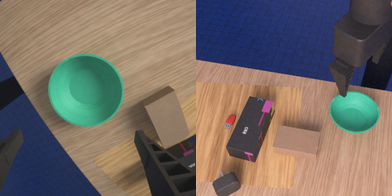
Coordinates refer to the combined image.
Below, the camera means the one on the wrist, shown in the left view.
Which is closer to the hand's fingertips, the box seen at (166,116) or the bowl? The bowl
